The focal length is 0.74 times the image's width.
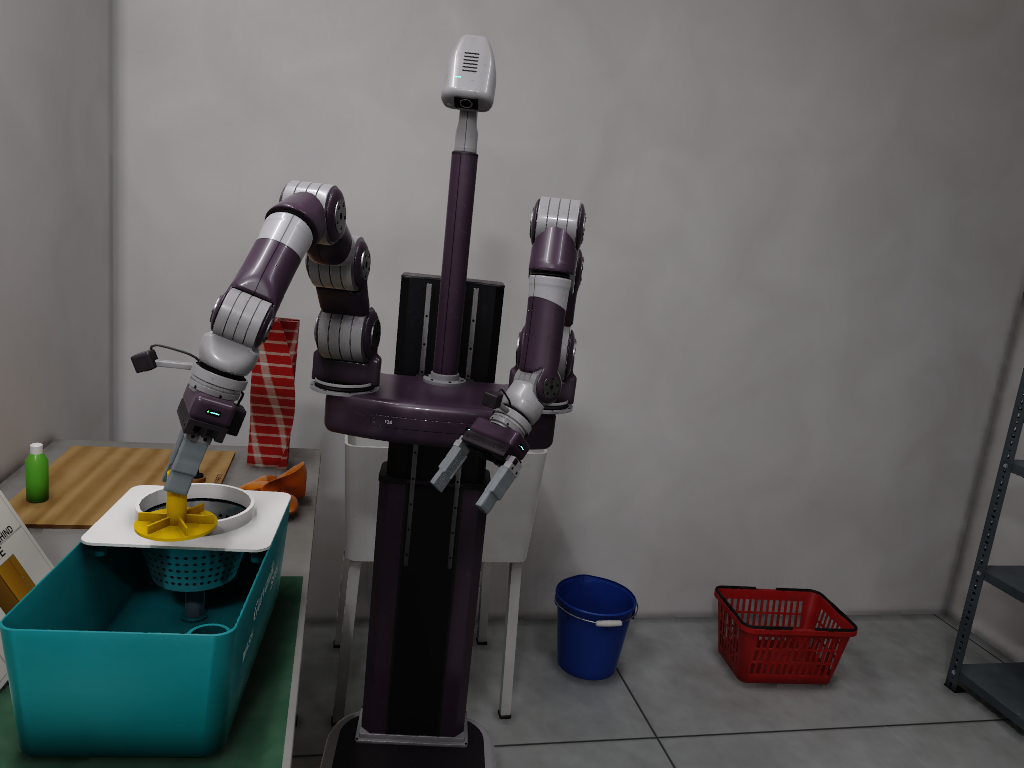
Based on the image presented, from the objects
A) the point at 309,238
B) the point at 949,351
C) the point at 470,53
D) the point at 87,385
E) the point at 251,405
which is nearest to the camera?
the point at 309,238

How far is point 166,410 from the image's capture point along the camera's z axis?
246.7 centimetres

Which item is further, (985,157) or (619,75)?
(985,157)

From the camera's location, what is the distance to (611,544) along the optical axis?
292.2 centimetres

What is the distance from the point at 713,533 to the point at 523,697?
1038 mm

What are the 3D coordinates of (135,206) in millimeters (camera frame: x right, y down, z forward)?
(-1147, -541, 2314)

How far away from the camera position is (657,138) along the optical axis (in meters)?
2.60

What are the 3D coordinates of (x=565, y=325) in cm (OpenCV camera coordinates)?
(10.2, -11.1, 144.4)

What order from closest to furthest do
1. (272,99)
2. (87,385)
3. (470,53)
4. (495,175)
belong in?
(470,53), (87,385), (272,99), (495,175)

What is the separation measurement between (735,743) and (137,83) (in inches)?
105.23

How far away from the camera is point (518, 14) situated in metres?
2.42

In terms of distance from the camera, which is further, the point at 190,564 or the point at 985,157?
the point at 985,157

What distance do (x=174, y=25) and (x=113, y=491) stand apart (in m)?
1.43

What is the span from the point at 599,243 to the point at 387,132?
31.49 inches

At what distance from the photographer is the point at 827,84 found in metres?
2.69

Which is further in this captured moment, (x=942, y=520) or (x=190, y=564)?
(x=942, y=520)

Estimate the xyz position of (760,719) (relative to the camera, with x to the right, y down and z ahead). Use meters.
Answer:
(0.802, 1.083, 2.453)

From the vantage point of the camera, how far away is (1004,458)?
8.482ft

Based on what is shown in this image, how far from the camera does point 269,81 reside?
2.31 metres

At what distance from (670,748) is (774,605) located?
2.743 feet

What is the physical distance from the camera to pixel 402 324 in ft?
5.26

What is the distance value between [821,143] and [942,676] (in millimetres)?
2019

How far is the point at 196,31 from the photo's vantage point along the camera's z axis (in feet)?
7.36
